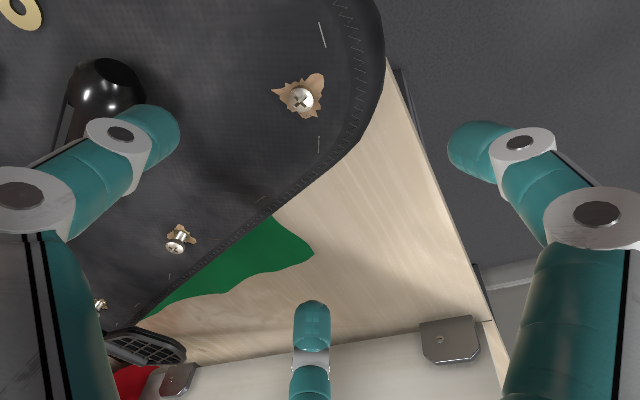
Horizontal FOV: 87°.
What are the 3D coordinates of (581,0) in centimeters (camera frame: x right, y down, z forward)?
(62.2, -47.4, 80.1)

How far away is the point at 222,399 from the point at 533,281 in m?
0.530

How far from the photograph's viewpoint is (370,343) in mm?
432

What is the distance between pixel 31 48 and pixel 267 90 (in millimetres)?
107

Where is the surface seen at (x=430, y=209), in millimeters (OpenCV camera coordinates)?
(96, 8, 292)

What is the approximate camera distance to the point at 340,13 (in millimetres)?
130

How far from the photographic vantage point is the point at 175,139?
0.372 ft

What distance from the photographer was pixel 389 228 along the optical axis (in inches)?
12.27

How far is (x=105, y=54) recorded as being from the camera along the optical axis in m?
0.149

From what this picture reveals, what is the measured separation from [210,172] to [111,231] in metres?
0.099

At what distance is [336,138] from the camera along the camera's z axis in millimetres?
166

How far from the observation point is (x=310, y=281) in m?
0.378

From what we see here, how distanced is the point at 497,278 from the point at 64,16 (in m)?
1.564

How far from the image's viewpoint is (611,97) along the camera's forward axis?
36.94 inches

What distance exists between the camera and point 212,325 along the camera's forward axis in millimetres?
467

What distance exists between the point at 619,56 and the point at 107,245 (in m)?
1.190

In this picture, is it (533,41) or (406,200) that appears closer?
(406,200)

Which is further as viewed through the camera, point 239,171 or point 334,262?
point 334,262

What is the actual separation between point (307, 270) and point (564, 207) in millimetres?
311

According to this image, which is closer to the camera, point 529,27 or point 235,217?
point 235,217

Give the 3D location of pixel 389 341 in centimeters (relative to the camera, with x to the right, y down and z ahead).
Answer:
(8.7, 17.7, 42.1)

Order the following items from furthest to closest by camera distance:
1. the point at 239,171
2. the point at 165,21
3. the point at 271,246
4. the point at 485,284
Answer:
the point at 485,284, the point at 271,246, the point at 239,171, the point at 165,21

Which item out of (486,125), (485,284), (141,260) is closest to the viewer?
(486,125)
